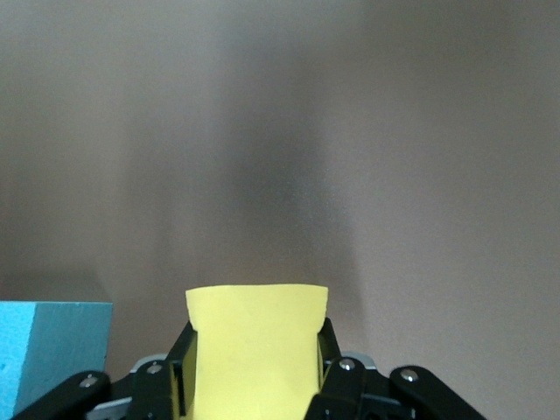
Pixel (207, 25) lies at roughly 26.0 cm from the camera.
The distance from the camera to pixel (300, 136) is 22.9 cm.
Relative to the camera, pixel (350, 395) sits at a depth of 9.4 cm.
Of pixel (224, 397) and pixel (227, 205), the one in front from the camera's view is pixel (224, 397).
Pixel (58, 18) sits 27.4 cm from the camera.
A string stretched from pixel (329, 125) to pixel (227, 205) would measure 8.7 cm.
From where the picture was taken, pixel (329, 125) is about 22.9 cm away.
